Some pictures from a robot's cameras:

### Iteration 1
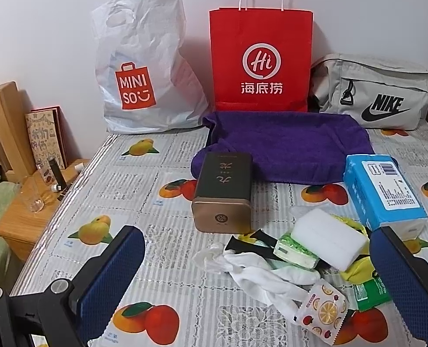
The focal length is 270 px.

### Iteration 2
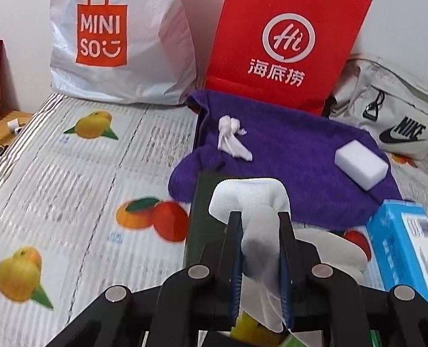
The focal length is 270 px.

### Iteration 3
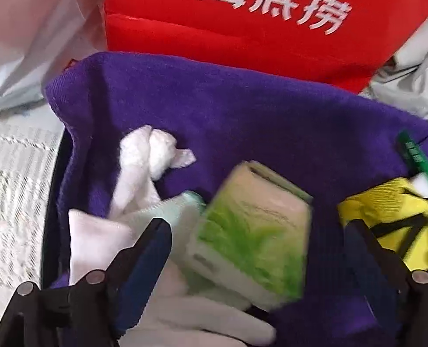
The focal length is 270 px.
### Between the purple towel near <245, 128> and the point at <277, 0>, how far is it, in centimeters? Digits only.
9.3

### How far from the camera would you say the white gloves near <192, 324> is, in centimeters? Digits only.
10.7

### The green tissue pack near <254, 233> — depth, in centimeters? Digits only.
12.4

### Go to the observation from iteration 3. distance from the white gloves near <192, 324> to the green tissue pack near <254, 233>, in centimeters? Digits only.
5.2

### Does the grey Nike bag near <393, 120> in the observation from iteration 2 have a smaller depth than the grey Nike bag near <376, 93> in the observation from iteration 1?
Yes

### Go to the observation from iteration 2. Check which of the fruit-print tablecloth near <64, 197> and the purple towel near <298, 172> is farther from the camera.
purple towel

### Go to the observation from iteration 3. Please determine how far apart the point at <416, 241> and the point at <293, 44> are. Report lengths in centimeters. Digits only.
16.9

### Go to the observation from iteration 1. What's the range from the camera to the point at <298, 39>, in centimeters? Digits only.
51.3

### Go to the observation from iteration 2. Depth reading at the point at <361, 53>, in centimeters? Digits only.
42.0

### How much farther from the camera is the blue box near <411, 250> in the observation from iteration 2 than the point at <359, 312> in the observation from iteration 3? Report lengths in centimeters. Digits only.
9.5

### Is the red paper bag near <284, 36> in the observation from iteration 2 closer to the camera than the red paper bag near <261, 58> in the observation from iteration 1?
Yes

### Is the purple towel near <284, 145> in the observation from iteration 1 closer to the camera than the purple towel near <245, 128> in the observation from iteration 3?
No

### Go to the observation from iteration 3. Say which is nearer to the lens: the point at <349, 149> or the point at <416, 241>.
point at <416, 241>

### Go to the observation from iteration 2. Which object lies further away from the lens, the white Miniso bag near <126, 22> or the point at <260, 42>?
point at <260, 42>

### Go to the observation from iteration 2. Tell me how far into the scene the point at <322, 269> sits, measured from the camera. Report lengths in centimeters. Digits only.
7.5

